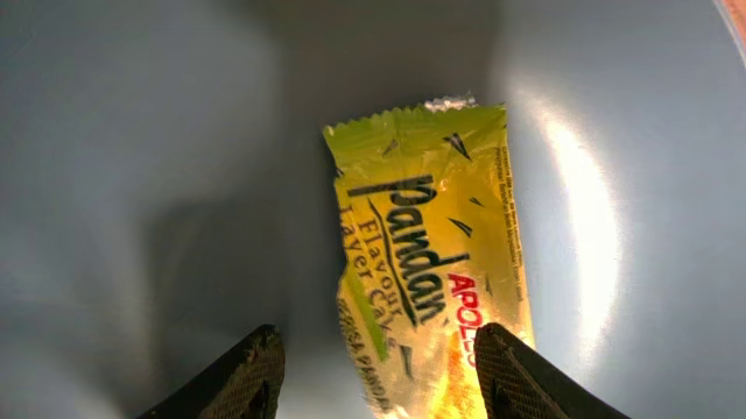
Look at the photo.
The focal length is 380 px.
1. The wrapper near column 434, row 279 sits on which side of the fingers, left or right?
right
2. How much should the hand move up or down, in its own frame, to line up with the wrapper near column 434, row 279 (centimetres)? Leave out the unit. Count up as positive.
1.8
